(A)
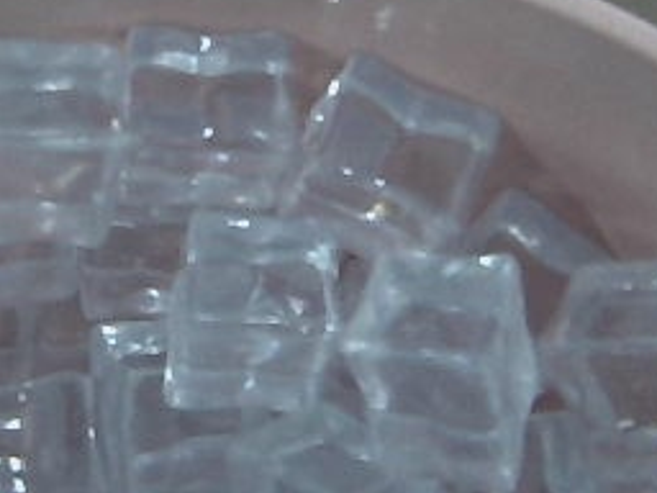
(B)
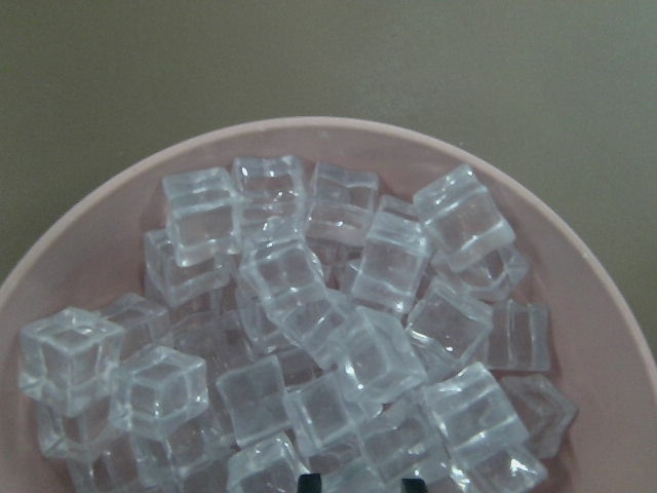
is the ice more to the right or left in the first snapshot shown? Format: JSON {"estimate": "right"}
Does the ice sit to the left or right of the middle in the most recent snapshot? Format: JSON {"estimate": "right"}
